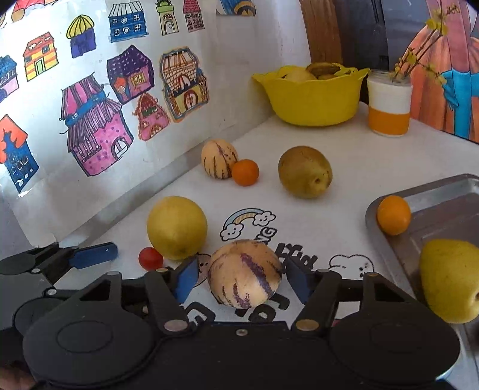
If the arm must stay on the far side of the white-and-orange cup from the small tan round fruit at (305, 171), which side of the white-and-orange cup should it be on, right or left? right
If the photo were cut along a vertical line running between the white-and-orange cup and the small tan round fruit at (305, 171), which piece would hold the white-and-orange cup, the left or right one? right
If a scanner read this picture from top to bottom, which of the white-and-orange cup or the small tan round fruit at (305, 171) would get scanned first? the white-and-orange cup
